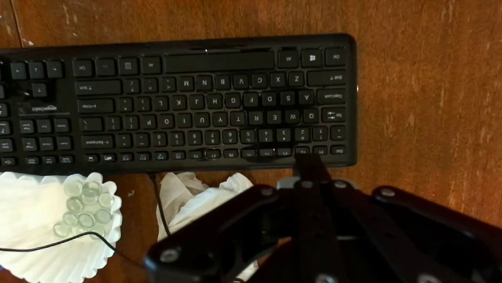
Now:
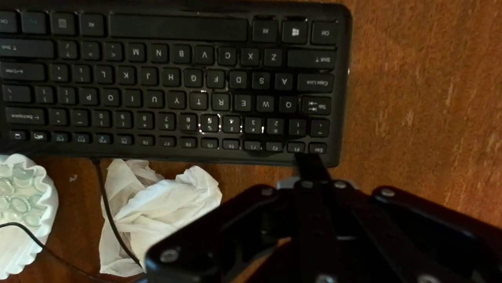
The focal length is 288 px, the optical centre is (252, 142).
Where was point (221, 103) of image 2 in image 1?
[256, 118]
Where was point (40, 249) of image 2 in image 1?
[111, 253]
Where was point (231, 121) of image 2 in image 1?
[265, 133]
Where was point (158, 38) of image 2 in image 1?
[204, 71]
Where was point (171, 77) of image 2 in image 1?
[215, 101]
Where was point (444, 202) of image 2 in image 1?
[450, 190]
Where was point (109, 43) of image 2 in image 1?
[164, 78]
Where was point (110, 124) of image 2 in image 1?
[166, 143]
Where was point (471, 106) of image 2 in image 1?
[462, 106]
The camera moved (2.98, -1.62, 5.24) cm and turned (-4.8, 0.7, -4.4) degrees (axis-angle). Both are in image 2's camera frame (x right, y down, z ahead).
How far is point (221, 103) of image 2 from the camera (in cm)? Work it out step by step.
In image 1: (256, 118)
Lens distortion: small
With the camera's turn undone = (256, 118) rotated by (4.8, -0.7, 4.4) degrees = (255, 94)
Shift in x = 255 − 221 = 34 px
Pixels from centre = 255 − 252 = 3 px
Depth = (focal length × move right − pixels from centre × move ahead) ÷ shift = (288 × 2.98 − 3 × 5.24) ÷ 34 = (858.24 − 15.72) ÷ 34 = 842.52 ÷ 34 = 24.8 cm
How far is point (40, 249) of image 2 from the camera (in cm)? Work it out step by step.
In image 1: (111, 253)
Lens distortion: small
With the camera's turn undone = (111, 253) rotated by (4.8, -0.7, 4.4) degrees = (103, 216)
Shift in x = 103 − 40 = 63 px
Pixels from centre = 103 − 252 = -149 px
Depth = (focal length × move right − pixels from centre × move ahead) ÷ shift = (288 × 2.98 − (-149) × 5.24) ÷ 63 = (858.24 − (-780.76)) ÷ 63 = 1639 ÷ 63 = 26.0 cm
